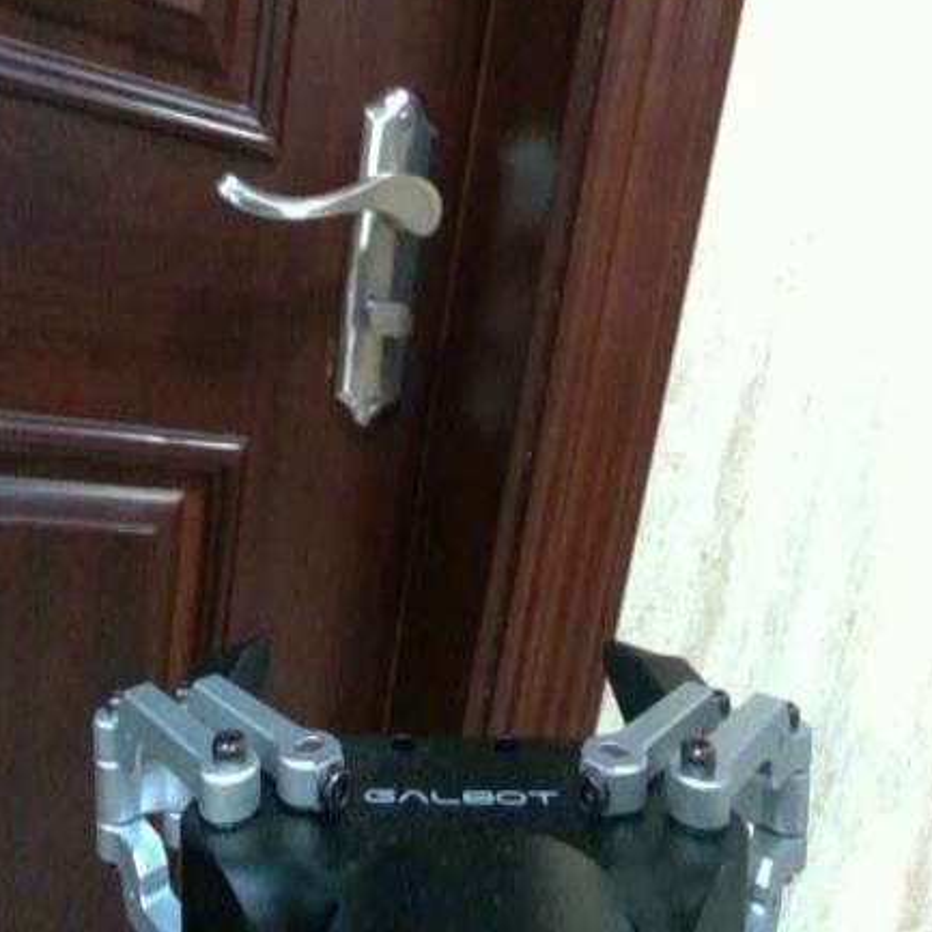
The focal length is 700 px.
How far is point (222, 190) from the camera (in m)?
0.340
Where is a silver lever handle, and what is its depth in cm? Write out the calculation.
Position in the image: (401, 196)
Opposite edges: (231, 205), (440, 205)
Apparent span = 440 - 231 = 209 px
True span ≈ 11.3 cm
Distance from the camera = focal length · true span / apparent span = 700 · 11.3 / 209 = 37.8 cm
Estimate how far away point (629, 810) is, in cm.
12.4
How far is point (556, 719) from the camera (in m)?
0.394
